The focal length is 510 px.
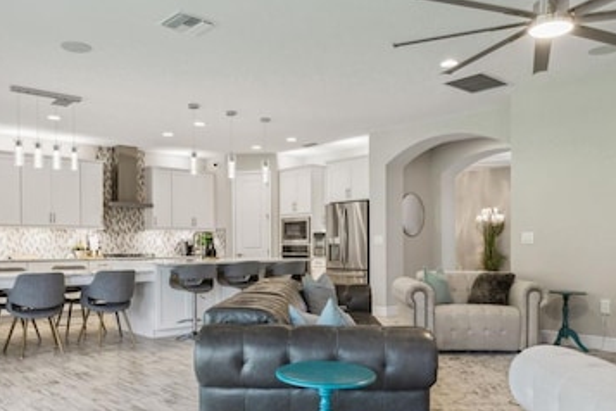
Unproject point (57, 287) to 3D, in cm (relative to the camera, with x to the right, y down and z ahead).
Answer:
(-248, 82, 492)

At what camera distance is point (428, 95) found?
19.9ft

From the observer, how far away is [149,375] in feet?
13.8

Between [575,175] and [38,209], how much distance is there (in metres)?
7.29

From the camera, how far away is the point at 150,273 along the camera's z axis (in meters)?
6.07

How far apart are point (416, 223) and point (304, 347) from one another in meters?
6.48

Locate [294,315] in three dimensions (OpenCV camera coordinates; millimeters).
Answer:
(-75, 570, 2606)

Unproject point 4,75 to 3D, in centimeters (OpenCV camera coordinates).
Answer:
(-295, -125, 500)

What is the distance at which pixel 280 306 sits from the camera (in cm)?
280

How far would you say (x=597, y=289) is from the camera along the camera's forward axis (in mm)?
5489

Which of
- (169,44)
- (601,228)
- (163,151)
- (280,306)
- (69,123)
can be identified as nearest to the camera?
(280,306)

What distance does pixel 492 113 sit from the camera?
6.69 m

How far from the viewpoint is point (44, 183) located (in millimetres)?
7798

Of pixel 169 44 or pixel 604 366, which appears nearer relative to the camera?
pixel 604 366

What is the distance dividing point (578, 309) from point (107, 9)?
5342 millimetres

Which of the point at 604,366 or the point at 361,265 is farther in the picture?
the point at 361,265

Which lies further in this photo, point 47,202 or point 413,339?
point 47,202

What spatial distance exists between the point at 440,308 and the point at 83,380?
3.46 metres

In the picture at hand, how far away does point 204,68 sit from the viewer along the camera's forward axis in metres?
4.93

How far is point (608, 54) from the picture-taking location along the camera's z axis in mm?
4964

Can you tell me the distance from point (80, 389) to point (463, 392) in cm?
293

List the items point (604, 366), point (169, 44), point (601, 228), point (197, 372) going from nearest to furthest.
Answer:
1. point (604, 366)
2. point (197, 372)
3. point (169, 44)
4. point (601, 228)

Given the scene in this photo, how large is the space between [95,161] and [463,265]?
7465mm
